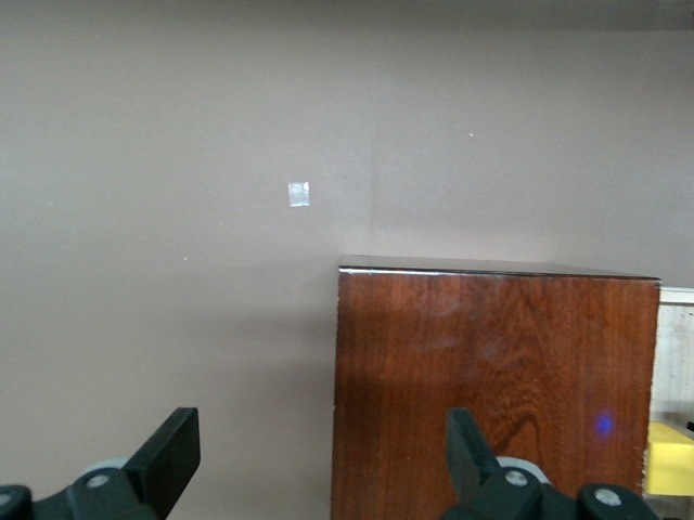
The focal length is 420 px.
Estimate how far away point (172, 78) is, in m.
0.52
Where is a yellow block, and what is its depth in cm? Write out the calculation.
Location: (670, 449)
Edge pixels: (669, 427), (669, 494)
Apparent size = 494 - 427 = 67 px
Actual size ≈ 6.0 cm
Depth = focal length × actual size / apparent size = 420 × 6.0 / 67 = 37.6 cm
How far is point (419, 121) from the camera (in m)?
0.53
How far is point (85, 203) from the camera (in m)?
0.53
